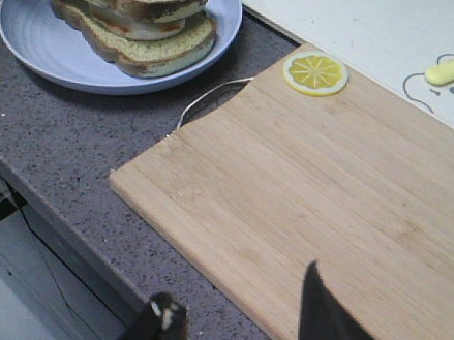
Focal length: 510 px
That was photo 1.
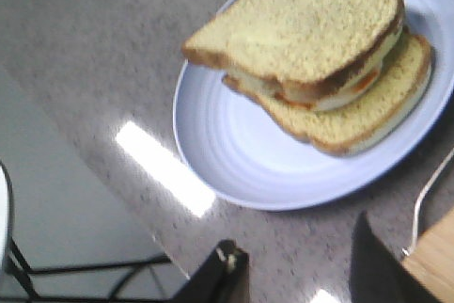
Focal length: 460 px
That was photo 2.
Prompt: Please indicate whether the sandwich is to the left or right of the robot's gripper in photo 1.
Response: Left

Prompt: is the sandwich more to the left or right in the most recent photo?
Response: Right

